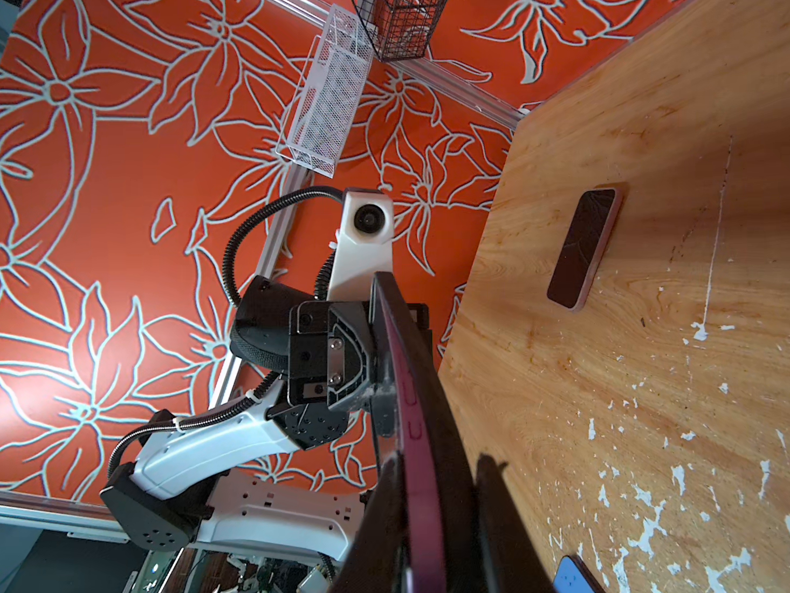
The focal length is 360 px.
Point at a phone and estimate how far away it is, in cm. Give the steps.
Pixel: (599, 204)
Opposite edges: (562, 305), (605, 187)
Size in pixels = √((605 − 562)² + (305 − 187)²) = 126 px
Real size ≈ 15.0 cm
Distance from the camera = focal length × real size ÷ size in pixels = 360 × 15.0 ÷ 126 = 42.9 cm
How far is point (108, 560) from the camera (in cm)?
77.0
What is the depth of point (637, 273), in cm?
38.0
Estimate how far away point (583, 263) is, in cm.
45.0
